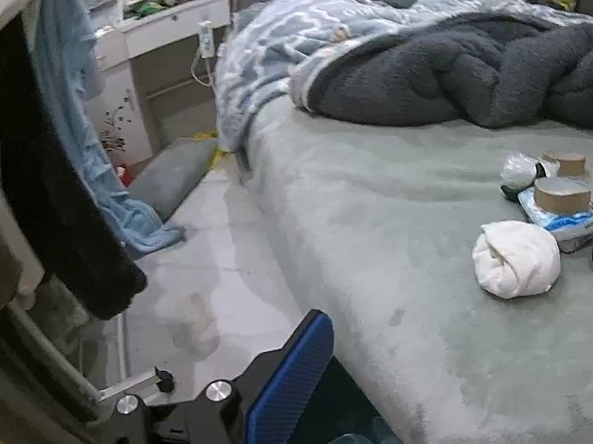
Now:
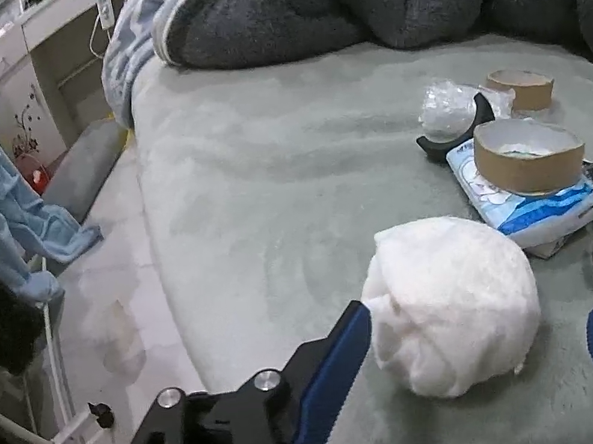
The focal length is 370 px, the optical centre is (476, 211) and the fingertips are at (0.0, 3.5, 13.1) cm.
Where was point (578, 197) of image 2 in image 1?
[586, 218]
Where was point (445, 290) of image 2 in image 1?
[517, 244]
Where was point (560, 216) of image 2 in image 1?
[575, 225]
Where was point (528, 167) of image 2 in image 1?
[561, 200]
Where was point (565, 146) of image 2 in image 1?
[581, 190]
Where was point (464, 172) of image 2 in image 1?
[527, 203]
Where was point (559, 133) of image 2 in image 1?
[579, 185]
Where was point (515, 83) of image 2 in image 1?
[560, 157]
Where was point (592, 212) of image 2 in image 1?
out of view
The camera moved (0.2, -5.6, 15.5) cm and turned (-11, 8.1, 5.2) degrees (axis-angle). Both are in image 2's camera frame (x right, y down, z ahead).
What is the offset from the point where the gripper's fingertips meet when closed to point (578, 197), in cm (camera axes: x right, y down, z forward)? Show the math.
Match in image 1: (586, 218)
Lens distortion: small
Without the rotation = (586, 218) rotated by (11, -8.1, -5.2) degrees = (529, 140)
Shift in y = 140 - 197 = -57 px
Pixels from centre = 140 - 211 = -71 px
Depth = (focal length · move down - pixels from centre · move ahead) / shift = (370 · (-5.6) - (-71) · 15.5) / (-57) = (-2072 - (-1100.5)) / (-57) = -971.5 / (-57) = 17.0 cm
Right of the camera = (x - centre x) · depth / focal length = (578 - 476) · 17.0 / 370 = 4.7 cm
Down from the camera = (y - centre y) · depth / focal length = (197 - 211) · 17.0 / 370 = -0.6 cm
Offset = (right, down, depth) - fingertips = (4.7, -0.6, 17.0) - (0.0, 3.5, 13.1) = (4.7, -4.1, 3.9) cm
Between the fingers? no
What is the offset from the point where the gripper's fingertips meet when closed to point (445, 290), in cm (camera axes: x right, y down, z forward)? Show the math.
Match in image 1: (517, 244)
Lens distortion: small
Without the rotation = (517, 244) rotated by (11, -8.1, -5.2) degrees = (464, 171)
Shift in y = 171 - 290 = -119 px
Pixels from centre = 171 - 211 = -40 px
Depth = (focal length · move down - pixels from centre · move ahead) / shift = (370 · (-5.6) - (-40) · 15.5) / (-119) = (-2072 - (-620)) / (-119) = -1452 / (-119) = 12.2 cm
Right of the camera = (x - centre x) · depth / focal length = (445 - 476) · 12.2 / 370 = -1.0 cm
Down from the camera = (y - centre y) · depth / focal length = (290 - 211) · 12.2 / 370 = 2.6 cm
Offset = (right, down, depth) - fingertips = (-1.0, 2.6, 12.2) - (0.0, 3.5, 13.1) = (-1.0, -0.9, -0.9) cm
Between the fingers? yes
